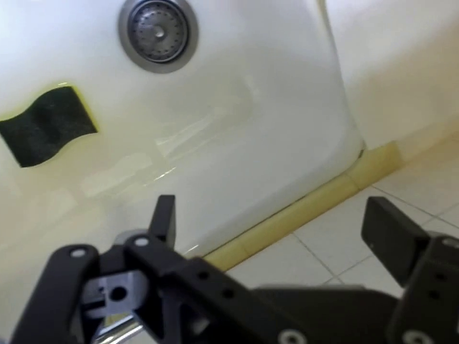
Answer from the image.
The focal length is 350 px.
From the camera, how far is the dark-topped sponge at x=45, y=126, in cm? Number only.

46.9

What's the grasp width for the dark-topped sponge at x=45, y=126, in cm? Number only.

7.0

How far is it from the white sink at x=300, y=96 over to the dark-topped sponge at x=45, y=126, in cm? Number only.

34.0

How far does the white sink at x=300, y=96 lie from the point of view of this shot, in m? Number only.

0.460

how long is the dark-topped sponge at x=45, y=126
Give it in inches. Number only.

4.4

